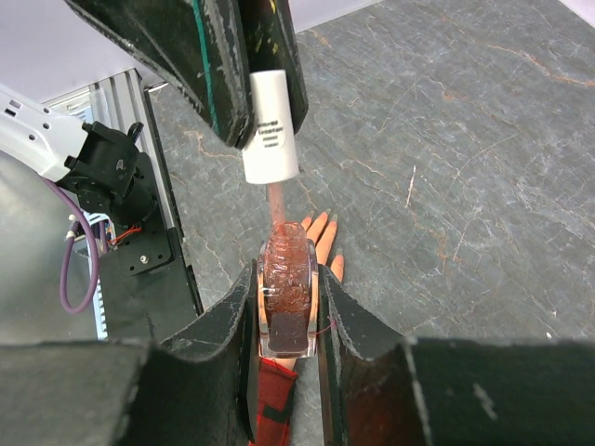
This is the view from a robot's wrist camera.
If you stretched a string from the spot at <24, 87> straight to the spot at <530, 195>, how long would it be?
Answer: About 0.816m.
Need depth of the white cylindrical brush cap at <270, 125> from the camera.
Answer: I'd say 0.100m.
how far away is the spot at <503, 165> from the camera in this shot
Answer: The camera is 0.483m from the spot at <503, 165>.
